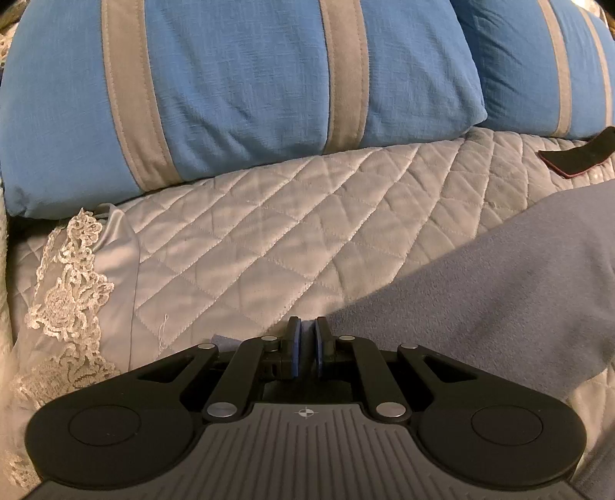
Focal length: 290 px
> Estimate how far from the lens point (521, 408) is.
4.9 centimetres
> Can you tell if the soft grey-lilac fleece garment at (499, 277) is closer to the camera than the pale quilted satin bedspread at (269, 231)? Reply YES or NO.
YES
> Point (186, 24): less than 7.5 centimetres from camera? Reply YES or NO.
NO
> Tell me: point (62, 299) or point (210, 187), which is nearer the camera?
point (62, 299)
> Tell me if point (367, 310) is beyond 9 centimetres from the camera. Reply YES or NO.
YES
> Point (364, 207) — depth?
21.0 centimetres
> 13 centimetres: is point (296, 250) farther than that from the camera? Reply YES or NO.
YES
